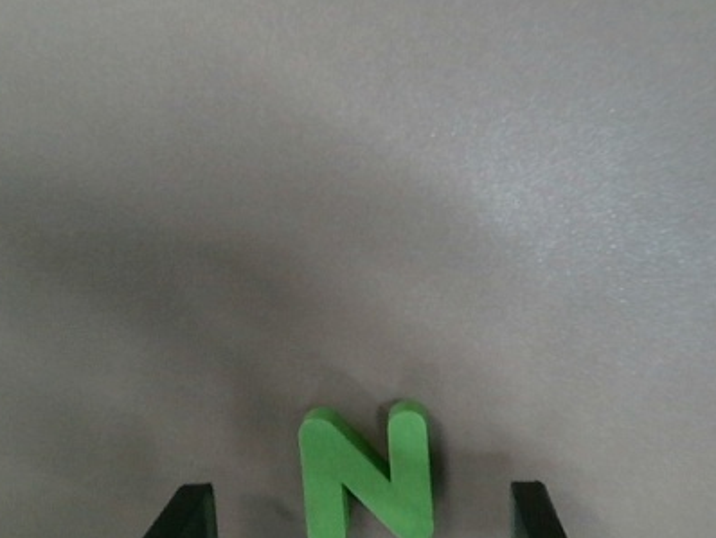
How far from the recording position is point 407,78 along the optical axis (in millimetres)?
158

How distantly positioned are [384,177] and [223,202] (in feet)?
0.122

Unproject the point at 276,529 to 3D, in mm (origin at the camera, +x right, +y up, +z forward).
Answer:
(-19, -62, 168)

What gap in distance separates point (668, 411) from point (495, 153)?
0.074 m

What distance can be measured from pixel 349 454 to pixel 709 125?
11.2cm

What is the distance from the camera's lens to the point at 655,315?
16.0 cm

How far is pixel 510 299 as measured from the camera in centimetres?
16.1

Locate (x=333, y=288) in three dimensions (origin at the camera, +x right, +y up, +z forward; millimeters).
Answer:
(-5, -5, 163)

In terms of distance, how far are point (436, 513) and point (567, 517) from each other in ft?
0.104

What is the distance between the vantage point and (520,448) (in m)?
0.164

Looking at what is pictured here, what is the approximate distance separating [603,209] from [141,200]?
0.351 ft

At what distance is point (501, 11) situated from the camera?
15.6cm

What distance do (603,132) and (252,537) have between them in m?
0.126

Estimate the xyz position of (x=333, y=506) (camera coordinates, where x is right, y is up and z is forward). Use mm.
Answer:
(-5, -54, 159)

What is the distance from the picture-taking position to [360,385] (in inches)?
6.48

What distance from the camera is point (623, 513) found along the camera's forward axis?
164 mm

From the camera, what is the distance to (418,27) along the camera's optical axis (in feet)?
0.516

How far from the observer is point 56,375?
0.168 m
